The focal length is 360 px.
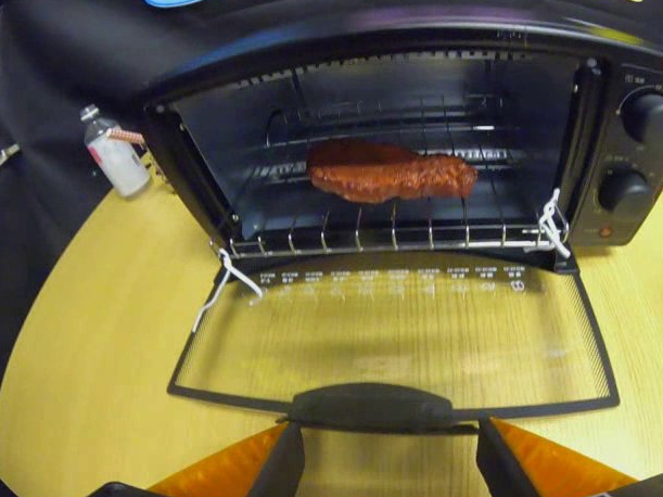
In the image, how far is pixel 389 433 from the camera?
18.2cm

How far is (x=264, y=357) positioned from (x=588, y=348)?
23.0 centimetres

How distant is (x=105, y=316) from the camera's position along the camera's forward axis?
335mm

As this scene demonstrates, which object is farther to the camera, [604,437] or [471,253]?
[471,253]

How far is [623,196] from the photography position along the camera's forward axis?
165 mm

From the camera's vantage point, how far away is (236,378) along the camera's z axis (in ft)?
0.787

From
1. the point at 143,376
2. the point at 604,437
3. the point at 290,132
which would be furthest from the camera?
the point at 290,132

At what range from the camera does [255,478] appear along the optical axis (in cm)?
9.2

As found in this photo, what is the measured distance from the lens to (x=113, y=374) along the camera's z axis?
27.4cm

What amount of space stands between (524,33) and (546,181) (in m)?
0.130

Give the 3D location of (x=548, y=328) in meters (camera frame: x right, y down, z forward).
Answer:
(0.144, 0.059, 0.200)

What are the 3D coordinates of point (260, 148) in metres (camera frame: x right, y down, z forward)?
(-0.070, -0.111, 0.328)

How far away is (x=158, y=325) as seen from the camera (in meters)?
0.300

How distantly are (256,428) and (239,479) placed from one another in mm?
127

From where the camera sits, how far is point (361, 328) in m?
0.244

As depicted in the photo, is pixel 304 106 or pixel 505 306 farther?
pixel 304 106

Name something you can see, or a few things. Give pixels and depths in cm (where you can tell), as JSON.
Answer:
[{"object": "food", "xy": [391, 170]}, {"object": "dark handle", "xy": [371, 407]}, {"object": "counter", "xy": [114, 370], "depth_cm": 27.8}, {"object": "small bottle", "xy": [116, 158], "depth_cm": 43.7}, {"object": "wire rack", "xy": [386, 234]}]

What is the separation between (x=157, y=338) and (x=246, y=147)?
209mm
